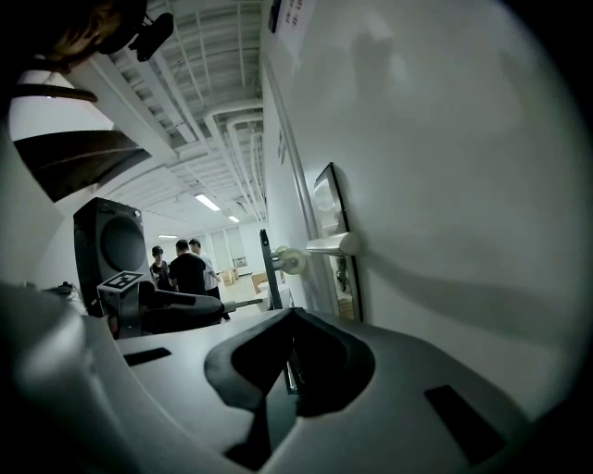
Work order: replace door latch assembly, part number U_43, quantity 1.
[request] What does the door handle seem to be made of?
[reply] It seems to be made of metal.
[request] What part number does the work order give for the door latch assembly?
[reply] The part number is U_43.
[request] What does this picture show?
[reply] It shows a fisheye view from a gripper next to a white door with a metal handle, with people standing in a room beyond.
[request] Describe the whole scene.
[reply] A wide-angle camera looks over a dark gripper toward a pale door with a lever handle on the right. On the left is a black appliance with a round front, and a few people stand together in the background. The ceiling is white with exposed pipes and strip lights.
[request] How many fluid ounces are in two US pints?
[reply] Two US pints contain 32 US fluid ounces.
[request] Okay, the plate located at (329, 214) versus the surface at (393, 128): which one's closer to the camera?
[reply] The surface at (393, 128)
